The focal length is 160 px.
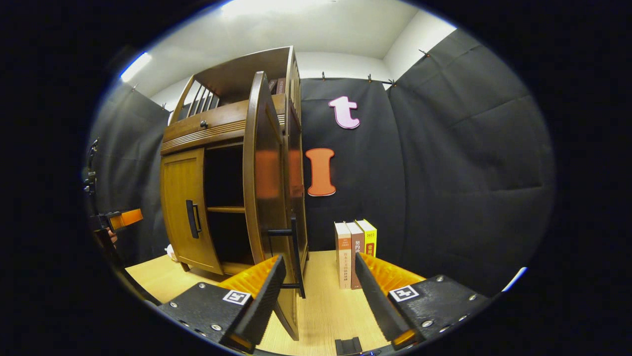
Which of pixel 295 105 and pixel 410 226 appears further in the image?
pixel 410 226

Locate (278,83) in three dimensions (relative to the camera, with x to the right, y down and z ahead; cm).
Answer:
(-19.1, -54.1, 65.6)

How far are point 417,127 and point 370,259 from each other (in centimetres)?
99.4

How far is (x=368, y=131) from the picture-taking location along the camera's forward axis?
95.5cm

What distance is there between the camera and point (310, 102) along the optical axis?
979 millimetres

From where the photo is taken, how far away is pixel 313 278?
21.22 inches

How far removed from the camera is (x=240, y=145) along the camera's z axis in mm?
440

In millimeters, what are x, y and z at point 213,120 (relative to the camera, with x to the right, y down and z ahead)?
(-352, -226, 429)

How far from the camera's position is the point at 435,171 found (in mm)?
670

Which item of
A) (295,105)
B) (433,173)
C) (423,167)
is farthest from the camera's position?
(423,167)

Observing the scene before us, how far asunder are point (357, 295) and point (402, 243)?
636mm

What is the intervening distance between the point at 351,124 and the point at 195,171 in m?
0.910

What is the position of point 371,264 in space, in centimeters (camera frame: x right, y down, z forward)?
(4.7, 8.3, 11.1)

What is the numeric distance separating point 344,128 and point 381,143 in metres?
0.258

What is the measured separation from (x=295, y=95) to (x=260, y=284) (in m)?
0.699

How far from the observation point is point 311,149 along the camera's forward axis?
937mm

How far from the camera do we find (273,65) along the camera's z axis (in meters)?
0.631

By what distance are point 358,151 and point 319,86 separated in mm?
631

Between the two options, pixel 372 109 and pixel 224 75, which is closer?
pixel 224 75

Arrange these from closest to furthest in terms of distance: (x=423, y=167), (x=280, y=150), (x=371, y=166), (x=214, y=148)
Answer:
(x=280, y=150) → (x=214, y=148) → (x=423, y=167) → (x=371, y=166)

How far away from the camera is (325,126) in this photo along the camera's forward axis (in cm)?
96.1

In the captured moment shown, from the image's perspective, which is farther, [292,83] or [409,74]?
[409,74]

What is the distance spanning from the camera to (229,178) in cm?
77.1
